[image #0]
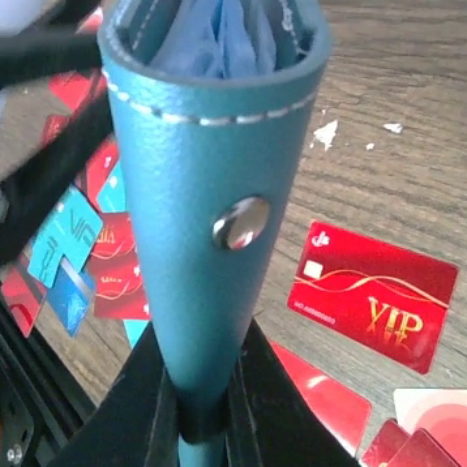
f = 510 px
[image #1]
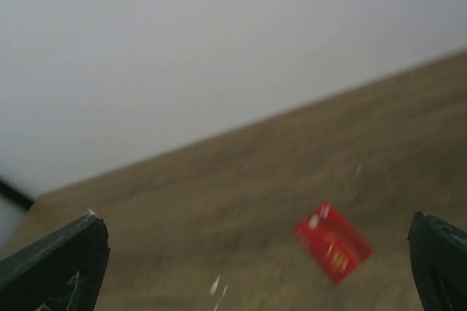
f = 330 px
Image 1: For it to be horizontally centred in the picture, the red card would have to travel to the left.
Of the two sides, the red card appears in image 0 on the right.
